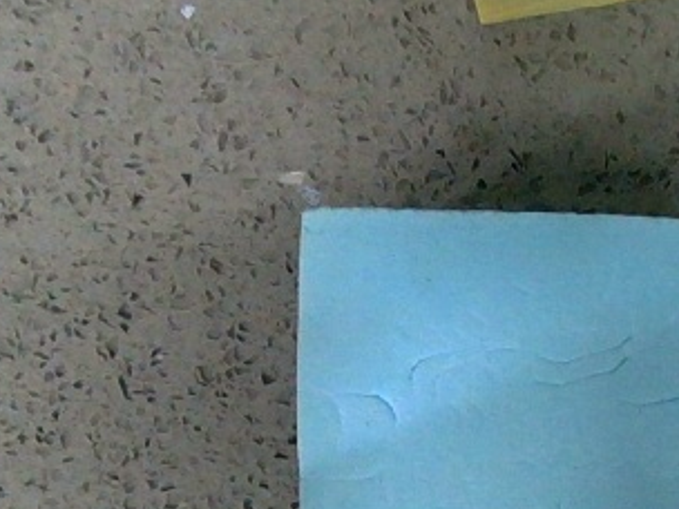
- Which has the larger distance to the camera, pixel x=327, y=396 or pixel x=416, y=181?
- Pixel x=416, y=181.
- how far apart pixel x=34, y=260 and pixel x=530, y=262
(Unit: metres)
- 0.105m.
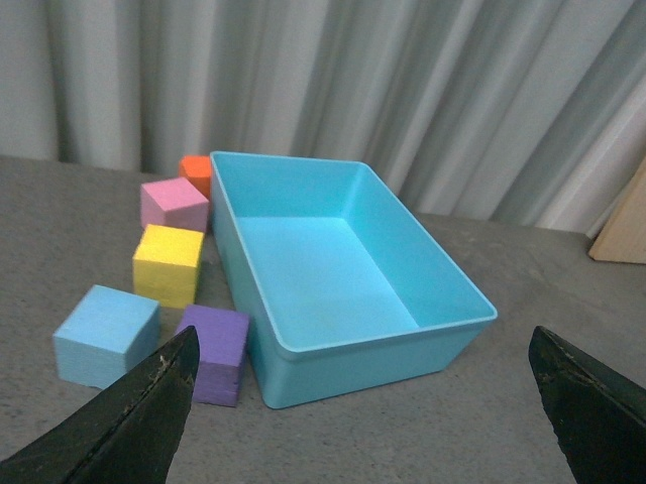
- Which has the larger distance to the camera, pixel x=90, y=184 or pixel x=41, y=232?
- Pixel x=90, y=184.
- how far apart pixel x=309, y=84 and pixel x=304, y=301
(Unit: metres)
- 0.324m.
